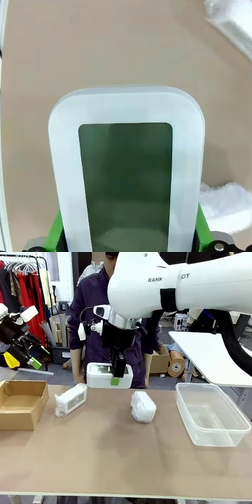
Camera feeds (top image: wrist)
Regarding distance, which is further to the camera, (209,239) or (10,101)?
(10,101)

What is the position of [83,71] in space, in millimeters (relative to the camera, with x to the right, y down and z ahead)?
(-68, -89, 401)

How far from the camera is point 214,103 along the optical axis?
0.429 meters

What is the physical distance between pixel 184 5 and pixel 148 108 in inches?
14.50

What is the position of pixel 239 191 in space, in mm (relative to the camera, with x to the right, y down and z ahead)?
(204, 116, 419)

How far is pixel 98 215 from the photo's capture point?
0.109 meters

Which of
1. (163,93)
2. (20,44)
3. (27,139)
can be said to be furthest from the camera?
(27,139)

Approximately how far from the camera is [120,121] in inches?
3.86

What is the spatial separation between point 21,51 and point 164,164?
36.9 centimetres

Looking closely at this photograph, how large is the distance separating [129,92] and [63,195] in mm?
53

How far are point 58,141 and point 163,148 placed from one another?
0.138 ft

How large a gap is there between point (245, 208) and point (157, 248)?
339 millimetres

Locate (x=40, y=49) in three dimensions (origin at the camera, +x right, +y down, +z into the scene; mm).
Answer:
(-138, -126, 389)

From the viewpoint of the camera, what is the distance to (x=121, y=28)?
393 mm

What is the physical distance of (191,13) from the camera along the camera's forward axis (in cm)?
39.6

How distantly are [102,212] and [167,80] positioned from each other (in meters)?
0.337

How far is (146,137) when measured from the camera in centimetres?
9.9

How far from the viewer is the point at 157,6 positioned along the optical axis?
15.36 inches

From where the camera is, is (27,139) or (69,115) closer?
(69,115)

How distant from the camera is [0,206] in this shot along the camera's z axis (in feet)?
1.870

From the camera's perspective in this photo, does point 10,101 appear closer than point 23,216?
Yes

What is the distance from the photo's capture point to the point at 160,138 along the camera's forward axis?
0.099m

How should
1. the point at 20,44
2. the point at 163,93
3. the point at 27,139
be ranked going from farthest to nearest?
the point at 27,139, the point at 20,44, the point at 163,93
